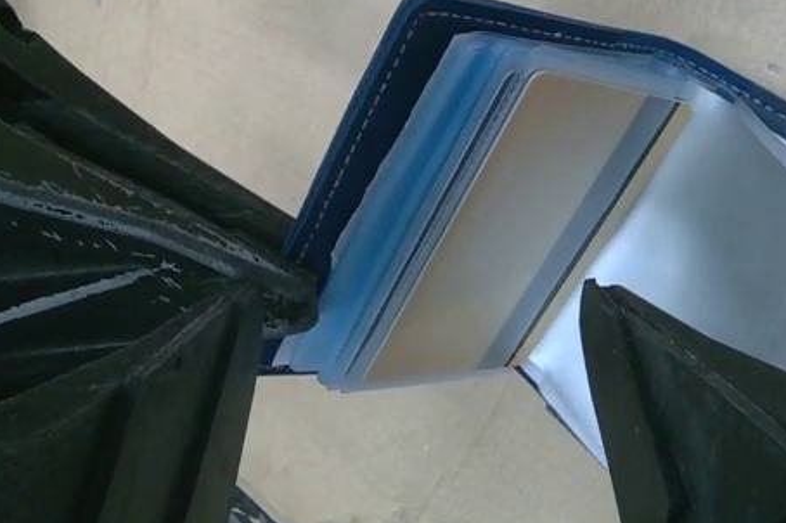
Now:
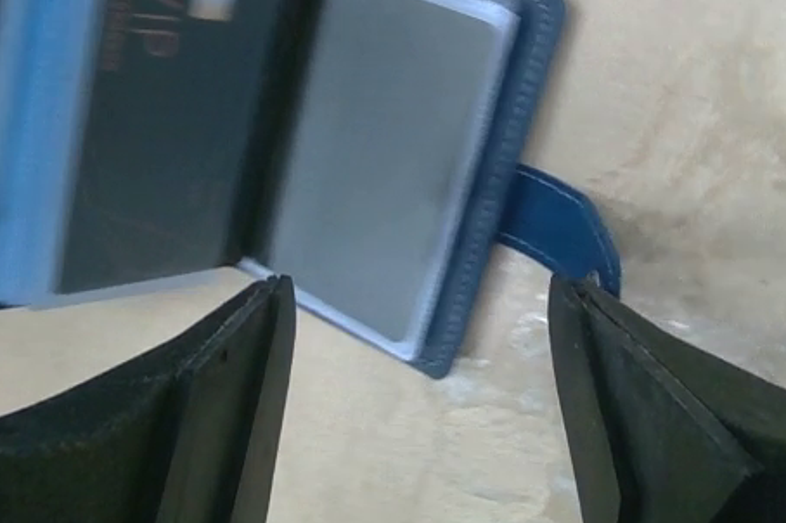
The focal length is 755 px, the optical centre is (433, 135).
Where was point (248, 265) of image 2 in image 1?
[520, 362]
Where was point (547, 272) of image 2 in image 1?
out of view
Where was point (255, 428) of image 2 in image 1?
on the gripper
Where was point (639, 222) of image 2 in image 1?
out of view
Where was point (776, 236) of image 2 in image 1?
out of view
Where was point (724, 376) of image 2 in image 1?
on the gripper
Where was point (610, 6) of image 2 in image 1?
out of view
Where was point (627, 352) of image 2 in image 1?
on the gripper
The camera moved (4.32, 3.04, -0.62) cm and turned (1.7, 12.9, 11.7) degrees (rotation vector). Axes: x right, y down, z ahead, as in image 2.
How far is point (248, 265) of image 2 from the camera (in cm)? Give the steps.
In image 1: (520, 362)
Lens distortion: small
With the camera's turn undone = (520, 362) rotated by (-1.7, -12.9, -11.7) degrees = (397, 380)
Parallax in x = 397 - 248 = 149 px
Pixels from centre = 397 - 433 = -36 px
Depth = (focal length * move right - pixels from centre * move ahead) / parallax = (755 * 4.32 - (-36) * (-0.62)) / 149 = (3261.6 - 22.32) / 149 = 3239.28 / 149 = 21.7 cm
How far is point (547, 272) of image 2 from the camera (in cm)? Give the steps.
In image 1: out of view, so can't triangulate
Depth by eye ≈ 18.9 cm
